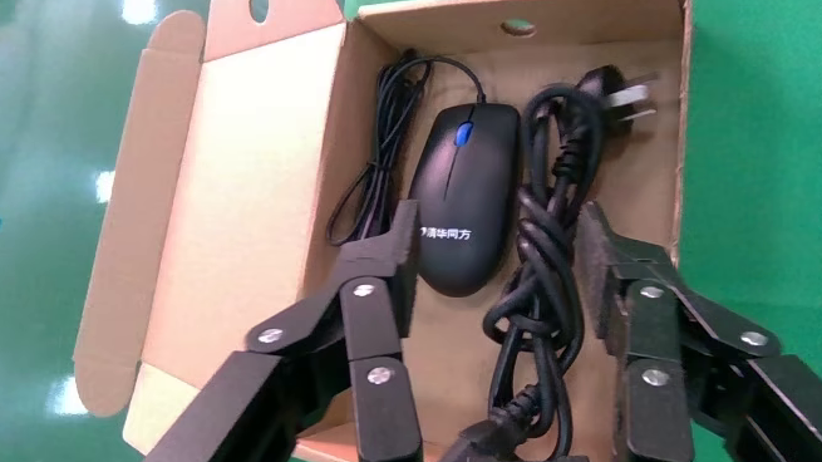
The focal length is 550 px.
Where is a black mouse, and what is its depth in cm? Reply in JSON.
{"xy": [464, 182], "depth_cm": 27.6}
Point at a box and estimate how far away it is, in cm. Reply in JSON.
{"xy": [176, 306], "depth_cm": 37.2}
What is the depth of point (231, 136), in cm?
37.2
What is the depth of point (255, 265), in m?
0.342
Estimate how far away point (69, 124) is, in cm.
46.4
